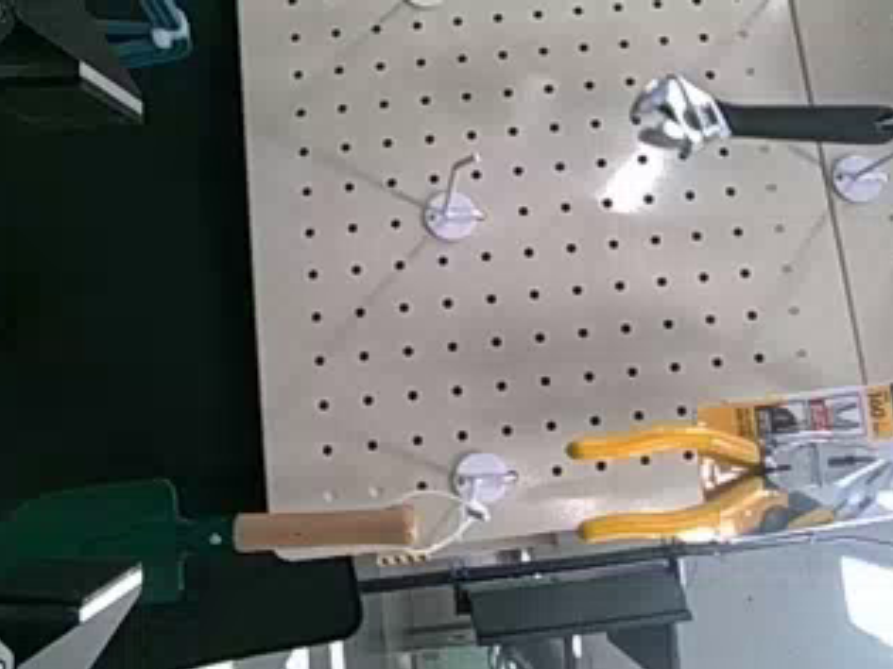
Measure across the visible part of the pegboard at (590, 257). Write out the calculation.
Actual span ≈ 39.3 cm
Edge pixels: (257, 277), (835, 243)
Span in pixels = √((835 − 257)² + (277 − 243)²) = 579 px
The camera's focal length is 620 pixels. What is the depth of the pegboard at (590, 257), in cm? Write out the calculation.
Depth = focal length × actual span / span in pixels = 620 × 39.3 / 579 = 42.1 cm
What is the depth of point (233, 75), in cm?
44.2
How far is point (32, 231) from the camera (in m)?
0.422
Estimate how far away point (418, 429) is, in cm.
39.5
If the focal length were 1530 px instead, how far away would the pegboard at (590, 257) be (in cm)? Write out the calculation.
Depth = focal length × actual span / span in pixels = 1530 × 39.3 / 579 = 103.8 cm
